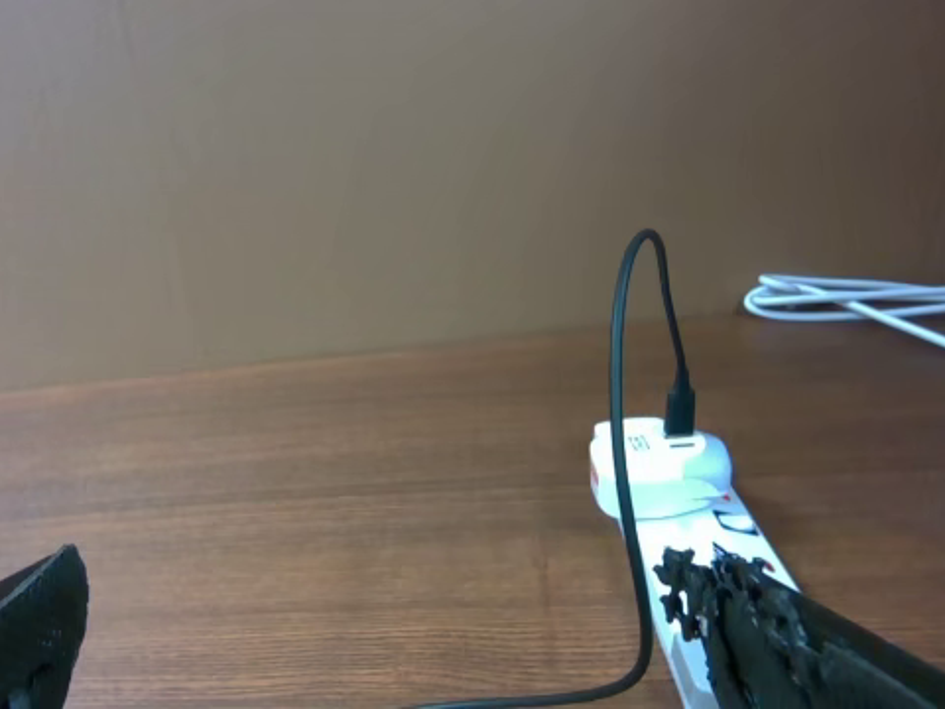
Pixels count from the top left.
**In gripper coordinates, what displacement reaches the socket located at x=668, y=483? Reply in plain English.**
It's 0.14 meters to the right, 0.12 meters down and 0.20 meters forward.

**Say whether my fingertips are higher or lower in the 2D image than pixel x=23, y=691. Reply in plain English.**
In the 2D image, the fingertips appear higher than pixel x=23, y=691.

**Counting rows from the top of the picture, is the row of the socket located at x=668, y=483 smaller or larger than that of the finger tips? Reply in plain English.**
The row number is smaller for the socket located at x=668, y=483.

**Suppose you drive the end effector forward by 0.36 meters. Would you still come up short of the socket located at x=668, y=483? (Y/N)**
N

